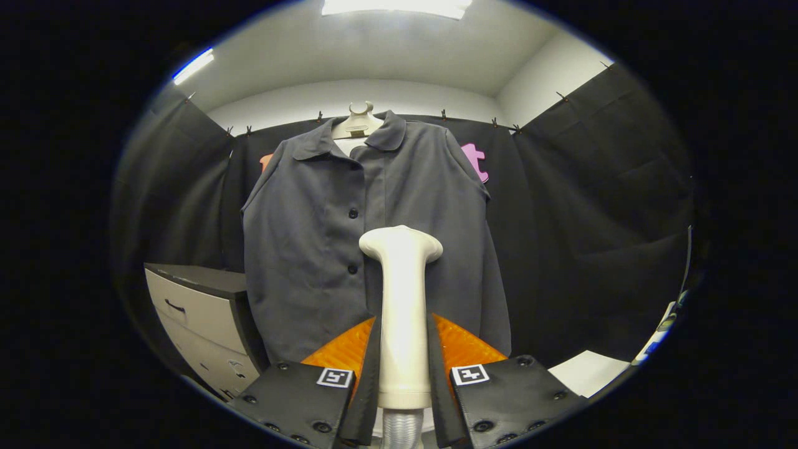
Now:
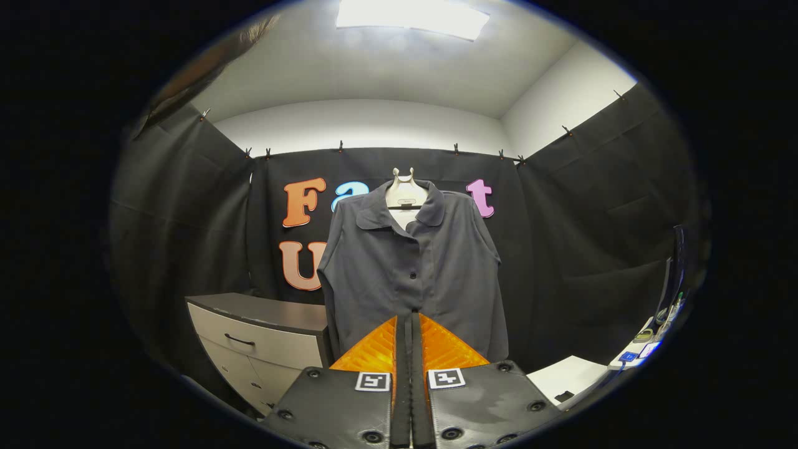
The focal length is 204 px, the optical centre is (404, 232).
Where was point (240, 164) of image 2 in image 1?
[221, 142]
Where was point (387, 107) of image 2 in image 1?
[376, 86]
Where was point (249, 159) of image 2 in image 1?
[229, 138]
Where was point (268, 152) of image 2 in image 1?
[249, 129]
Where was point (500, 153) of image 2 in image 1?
[493, 121]
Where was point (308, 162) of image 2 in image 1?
[286, 135]
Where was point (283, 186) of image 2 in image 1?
[259, 159]
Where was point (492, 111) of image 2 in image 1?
[486, 90]
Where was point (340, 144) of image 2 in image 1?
[319, 115]
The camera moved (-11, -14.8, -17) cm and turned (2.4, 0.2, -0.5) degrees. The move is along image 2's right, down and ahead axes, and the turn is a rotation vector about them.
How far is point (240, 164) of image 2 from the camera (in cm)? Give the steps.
In image 1: (221, 142)
Lens distortion: too large to triangulate
Estimated depth ≈ 103.0 cm
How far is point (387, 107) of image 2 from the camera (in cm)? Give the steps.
In image 1: (376, 86)
Lens distortion: too large to triangulate
Estimated depth ≈ 203.1 cm
